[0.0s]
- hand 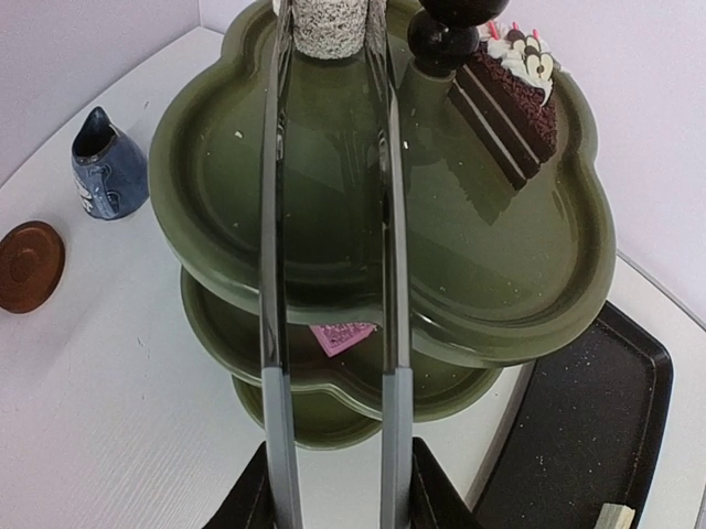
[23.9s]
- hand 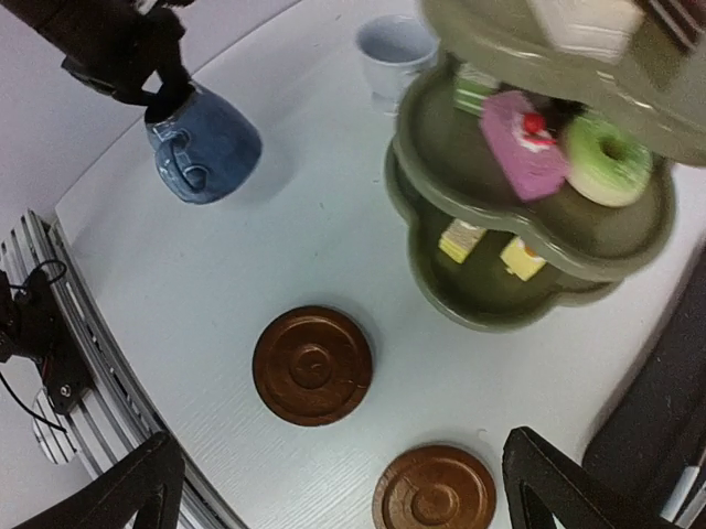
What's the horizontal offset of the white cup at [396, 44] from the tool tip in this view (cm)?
6.1 centimetres to the right
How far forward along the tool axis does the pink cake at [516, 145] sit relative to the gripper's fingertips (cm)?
About 14.9 centimetres
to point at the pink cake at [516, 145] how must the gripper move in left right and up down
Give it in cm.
10.3 centimetres to the right; 6.3 centimetres up
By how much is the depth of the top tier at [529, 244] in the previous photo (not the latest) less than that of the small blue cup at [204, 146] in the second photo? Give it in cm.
13.8 centimetres
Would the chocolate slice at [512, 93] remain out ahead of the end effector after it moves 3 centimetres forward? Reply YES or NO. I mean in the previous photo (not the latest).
YES
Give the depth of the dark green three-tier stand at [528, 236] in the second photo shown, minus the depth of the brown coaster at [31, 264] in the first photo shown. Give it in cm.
-10.7 centimetres
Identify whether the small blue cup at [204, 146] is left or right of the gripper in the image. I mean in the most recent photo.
Left
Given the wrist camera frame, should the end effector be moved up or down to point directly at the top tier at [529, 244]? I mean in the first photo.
Up
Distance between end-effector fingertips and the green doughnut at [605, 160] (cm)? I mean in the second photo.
About 22.1 centimetres
